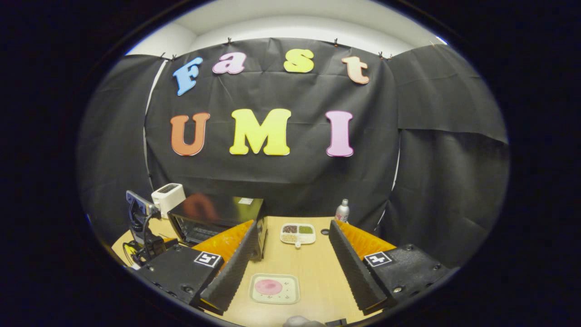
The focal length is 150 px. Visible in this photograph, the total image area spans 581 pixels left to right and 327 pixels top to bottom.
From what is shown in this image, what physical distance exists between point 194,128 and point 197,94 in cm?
27.4

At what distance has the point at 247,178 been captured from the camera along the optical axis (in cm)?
82.0

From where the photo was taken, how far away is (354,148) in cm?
81.2

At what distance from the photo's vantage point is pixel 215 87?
27.46 inches

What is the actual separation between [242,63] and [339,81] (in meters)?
0.667

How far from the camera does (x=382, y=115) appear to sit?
0.781 m

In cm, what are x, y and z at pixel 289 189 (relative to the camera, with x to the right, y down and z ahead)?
(-1.0, 14.8, 84.0)

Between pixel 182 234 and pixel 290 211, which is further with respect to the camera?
pixel 290 211

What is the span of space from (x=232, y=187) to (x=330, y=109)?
2.600 feet

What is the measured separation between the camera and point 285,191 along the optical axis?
33.10 inches

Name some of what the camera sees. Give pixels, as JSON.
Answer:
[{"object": "pink food", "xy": [268, 286]}]

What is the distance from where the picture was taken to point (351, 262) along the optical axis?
7.2 cm

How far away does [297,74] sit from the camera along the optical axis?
740 millimetres

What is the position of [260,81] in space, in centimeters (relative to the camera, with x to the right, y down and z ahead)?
(-19.3, -60.2, 73.9)

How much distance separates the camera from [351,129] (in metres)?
0.787

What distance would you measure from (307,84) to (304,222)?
2.959 feet

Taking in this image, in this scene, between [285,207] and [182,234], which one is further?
[285,207]
